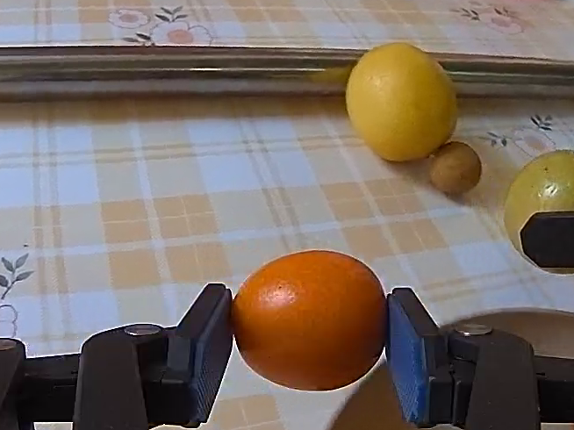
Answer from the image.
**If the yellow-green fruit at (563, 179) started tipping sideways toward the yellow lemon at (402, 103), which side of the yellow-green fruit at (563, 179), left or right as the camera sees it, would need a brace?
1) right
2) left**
2

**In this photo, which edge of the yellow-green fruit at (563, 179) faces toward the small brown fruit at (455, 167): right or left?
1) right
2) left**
2

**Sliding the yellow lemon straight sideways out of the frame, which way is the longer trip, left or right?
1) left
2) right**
1

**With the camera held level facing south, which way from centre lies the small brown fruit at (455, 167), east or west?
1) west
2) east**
1

